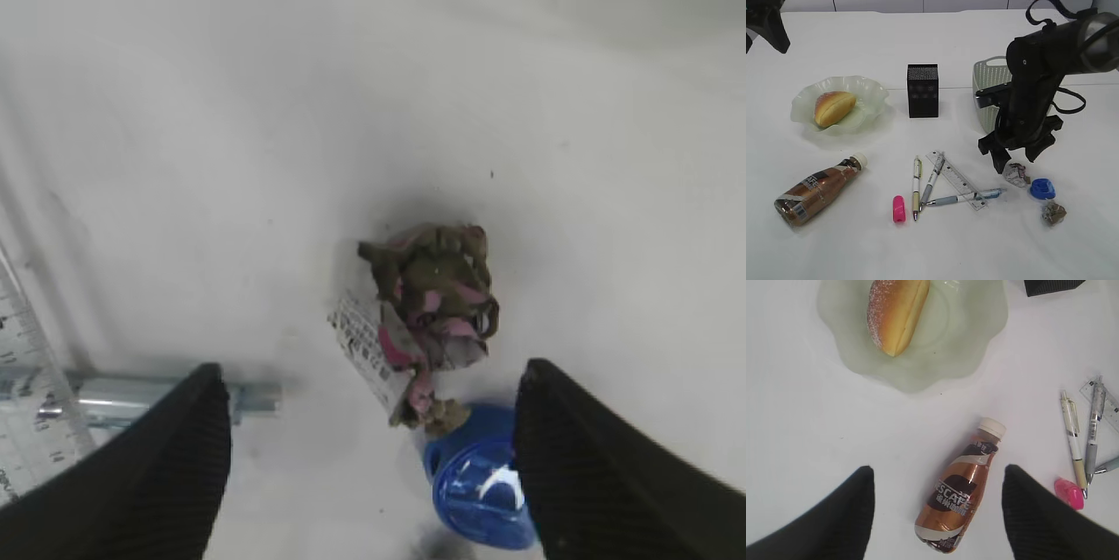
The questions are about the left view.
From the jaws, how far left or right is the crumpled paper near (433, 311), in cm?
1.6 centimeters right
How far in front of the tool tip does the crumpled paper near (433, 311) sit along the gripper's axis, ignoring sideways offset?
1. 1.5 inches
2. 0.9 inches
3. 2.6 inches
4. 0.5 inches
2
